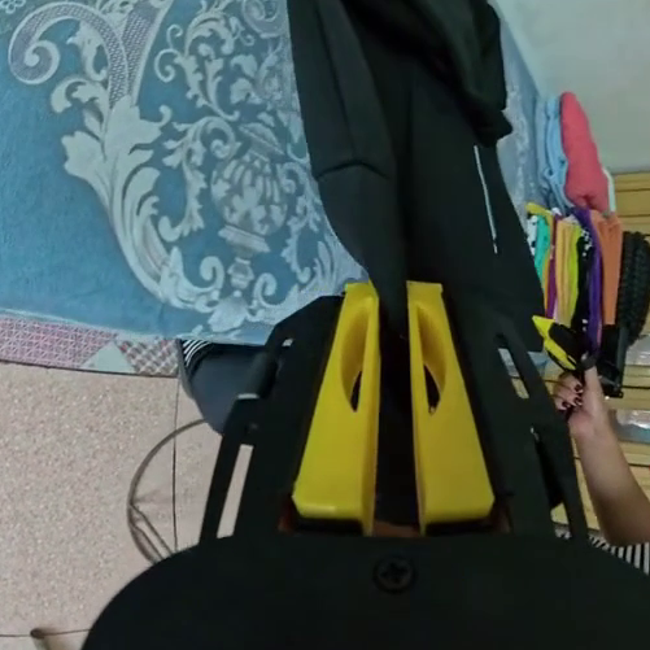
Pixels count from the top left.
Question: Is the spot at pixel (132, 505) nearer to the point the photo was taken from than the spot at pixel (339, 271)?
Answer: no

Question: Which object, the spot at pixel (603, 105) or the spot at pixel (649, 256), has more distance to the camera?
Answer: The spot at pixel (603, 105) is the farther one.

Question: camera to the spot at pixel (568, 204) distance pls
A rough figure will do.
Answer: 953 mm, roughly.

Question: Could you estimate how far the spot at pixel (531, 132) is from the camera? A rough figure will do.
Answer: It's 949 mm away.

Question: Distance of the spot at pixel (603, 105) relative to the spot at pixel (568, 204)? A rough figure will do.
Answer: approx 618 mm

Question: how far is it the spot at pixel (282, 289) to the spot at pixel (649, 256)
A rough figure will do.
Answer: Just about 1256 mm.

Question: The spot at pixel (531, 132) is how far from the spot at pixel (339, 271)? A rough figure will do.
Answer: Around 1048 mm, point to point.

